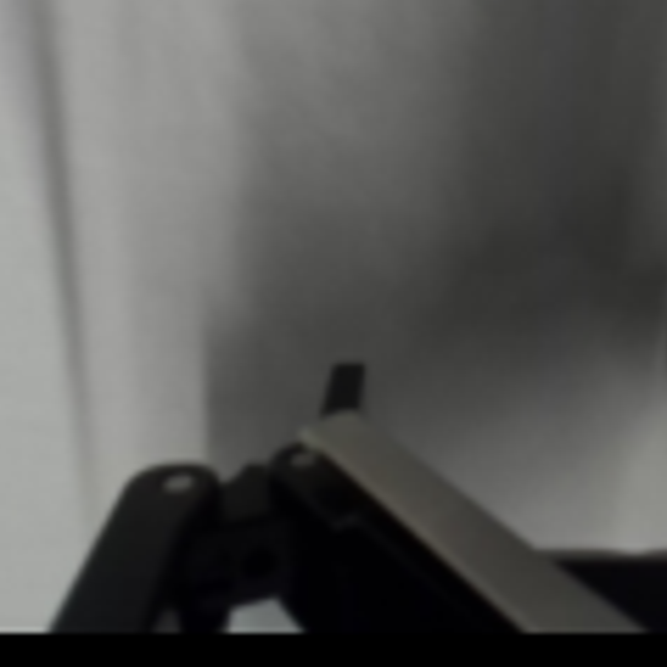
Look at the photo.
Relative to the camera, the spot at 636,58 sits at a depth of 150 mm.
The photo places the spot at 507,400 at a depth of 183 mm.
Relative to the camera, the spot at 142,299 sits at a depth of 185 mm.
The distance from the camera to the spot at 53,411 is 199 mm.
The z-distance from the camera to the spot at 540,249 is 168 mm.
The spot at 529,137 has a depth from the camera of 159 mm.
